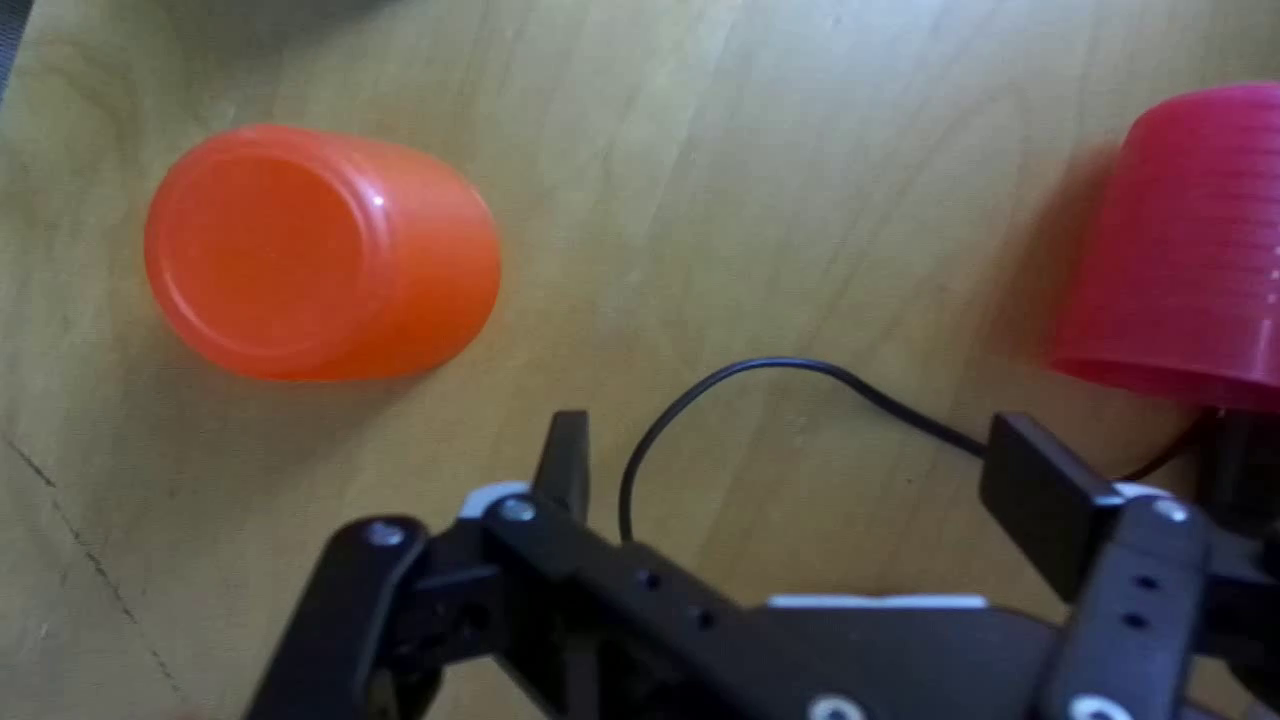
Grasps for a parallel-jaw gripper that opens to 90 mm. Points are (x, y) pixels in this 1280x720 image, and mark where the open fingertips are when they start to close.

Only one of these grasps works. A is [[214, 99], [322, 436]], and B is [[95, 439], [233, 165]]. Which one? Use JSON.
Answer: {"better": "A", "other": "finger_hits_object"}

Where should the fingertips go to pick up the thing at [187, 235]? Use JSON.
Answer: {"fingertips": [[340, 412], [347, 100]]}

